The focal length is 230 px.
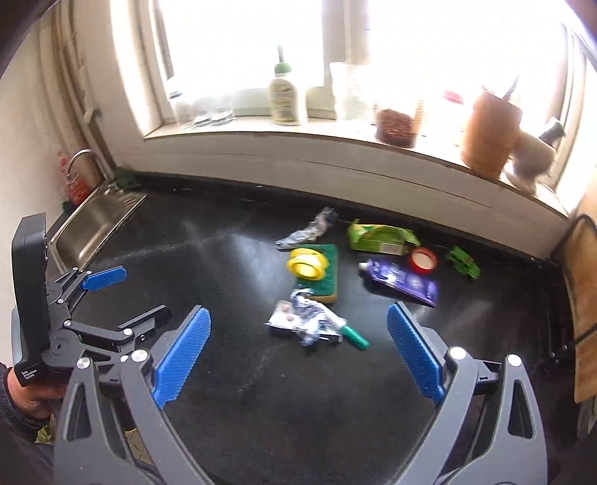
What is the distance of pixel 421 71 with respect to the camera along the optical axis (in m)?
0.26

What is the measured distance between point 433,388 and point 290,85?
43.9cm

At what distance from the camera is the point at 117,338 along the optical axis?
10.8cm

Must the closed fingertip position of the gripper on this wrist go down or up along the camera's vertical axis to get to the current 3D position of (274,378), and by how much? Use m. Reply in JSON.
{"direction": "down", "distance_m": 0.147}

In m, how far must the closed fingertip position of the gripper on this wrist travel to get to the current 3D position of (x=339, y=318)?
0.20

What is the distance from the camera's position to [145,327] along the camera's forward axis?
0.446 feet

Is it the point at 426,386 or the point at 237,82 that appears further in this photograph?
the point at 237,82

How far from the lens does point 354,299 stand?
345mm

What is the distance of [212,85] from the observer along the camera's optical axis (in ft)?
1.39

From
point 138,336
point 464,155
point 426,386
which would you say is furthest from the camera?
point 464,155

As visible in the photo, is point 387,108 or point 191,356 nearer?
point 191,356

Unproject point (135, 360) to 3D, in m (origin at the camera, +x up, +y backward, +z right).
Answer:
(-0.043, -0.060, -0.061)

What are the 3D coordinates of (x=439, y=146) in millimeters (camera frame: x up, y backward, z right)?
(172, -323, 246)

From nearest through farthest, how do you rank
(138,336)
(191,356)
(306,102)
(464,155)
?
(191,356) < (138,336) < (464,155) < (306,102)

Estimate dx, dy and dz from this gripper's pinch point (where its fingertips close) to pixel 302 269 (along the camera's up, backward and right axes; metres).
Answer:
(0.000, -0.199, 0.003)

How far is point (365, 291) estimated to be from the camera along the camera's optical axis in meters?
0.35

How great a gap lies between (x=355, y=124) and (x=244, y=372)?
1.430ft

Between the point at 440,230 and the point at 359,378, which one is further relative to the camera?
the point at 440,230

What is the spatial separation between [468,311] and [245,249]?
0.42 meters

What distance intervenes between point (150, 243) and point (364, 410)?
1.760 ft

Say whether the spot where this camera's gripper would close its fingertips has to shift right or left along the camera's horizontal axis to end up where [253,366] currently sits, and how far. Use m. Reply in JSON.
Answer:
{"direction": "left", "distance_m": 0.066}

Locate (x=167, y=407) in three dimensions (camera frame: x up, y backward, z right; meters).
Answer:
(-0.244, -0.233, -0.197)

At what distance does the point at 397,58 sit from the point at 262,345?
51.2 cm

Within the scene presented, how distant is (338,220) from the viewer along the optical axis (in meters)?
0.46

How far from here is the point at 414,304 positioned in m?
0.33

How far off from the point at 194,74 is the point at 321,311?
0.60 metres

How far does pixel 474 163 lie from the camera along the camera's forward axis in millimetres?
275
